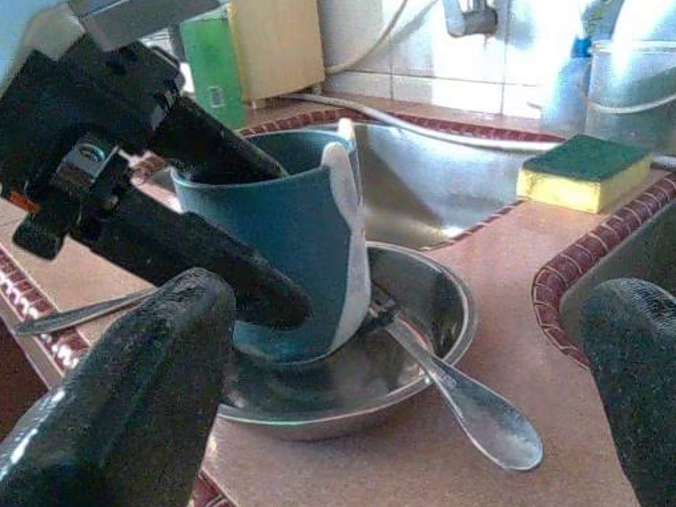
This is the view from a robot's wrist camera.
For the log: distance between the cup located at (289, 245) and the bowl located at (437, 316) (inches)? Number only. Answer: 3
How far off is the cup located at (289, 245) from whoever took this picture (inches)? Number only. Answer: 8
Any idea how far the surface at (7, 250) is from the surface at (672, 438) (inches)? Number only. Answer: 19
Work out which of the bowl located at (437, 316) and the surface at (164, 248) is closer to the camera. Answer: surface at (164, 248)
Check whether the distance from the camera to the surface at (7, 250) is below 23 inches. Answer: yes
